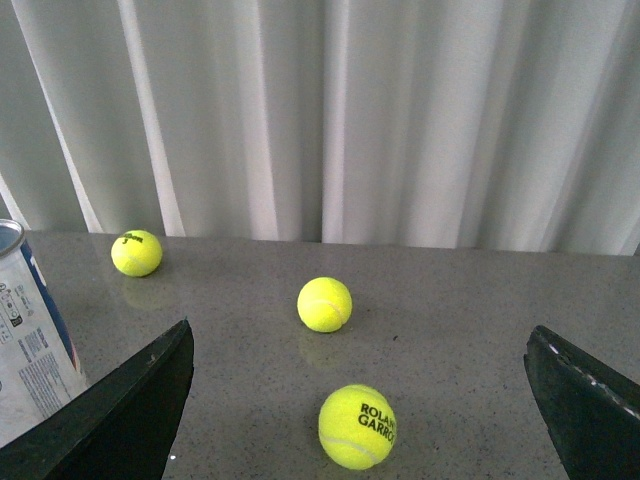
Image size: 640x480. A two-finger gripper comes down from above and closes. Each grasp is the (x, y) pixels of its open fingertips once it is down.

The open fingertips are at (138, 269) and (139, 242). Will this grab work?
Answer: Yes

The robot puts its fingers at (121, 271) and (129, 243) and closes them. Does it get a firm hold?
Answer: Yes

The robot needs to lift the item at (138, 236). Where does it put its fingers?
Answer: [[106, 259], [166, 250]]

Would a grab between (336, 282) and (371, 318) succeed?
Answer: No

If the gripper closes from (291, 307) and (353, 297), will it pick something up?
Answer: Yes

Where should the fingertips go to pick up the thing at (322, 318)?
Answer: [[296, 315], [355, 302]]

